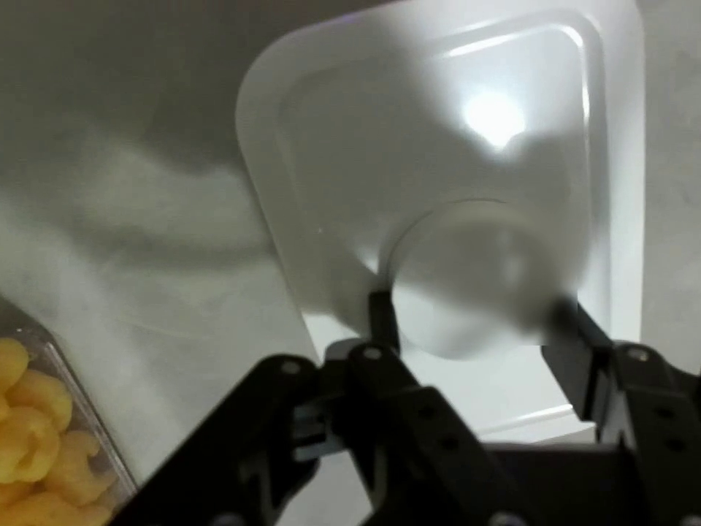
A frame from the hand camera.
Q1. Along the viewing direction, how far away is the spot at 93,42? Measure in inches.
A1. 8.1

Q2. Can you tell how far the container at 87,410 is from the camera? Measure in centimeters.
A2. 25.6

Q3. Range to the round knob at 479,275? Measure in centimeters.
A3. 14.7

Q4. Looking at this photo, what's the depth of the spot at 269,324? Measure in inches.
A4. 9.8

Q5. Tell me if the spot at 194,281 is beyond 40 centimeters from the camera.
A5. No

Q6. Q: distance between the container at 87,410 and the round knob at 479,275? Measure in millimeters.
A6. 203

